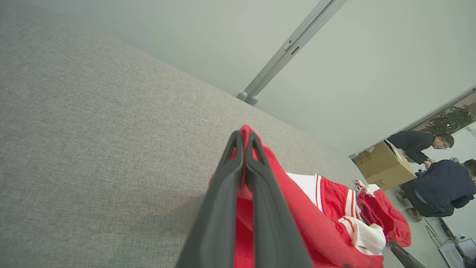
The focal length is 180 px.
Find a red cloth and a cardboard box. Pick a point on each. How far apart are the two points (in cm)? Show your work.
Red cloth: pixel (379, 212), depth: about 40.7 cm
Cardboard box: pixel (384, 166), depth: about 102.7 cm
Difference in the image plane: about 53.3 cm
Depth difference = 102.7 - 40.7 = 62.0 cm
Total distance = sqrt(difference in the image plane^2 + depth difference^2) = sqrt(53.3^2 + 62.0^2) = 81.8 cm
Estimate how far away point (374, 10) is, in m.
0.536
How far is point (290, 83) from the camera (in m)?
0.725
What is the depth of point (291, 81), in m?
0.720
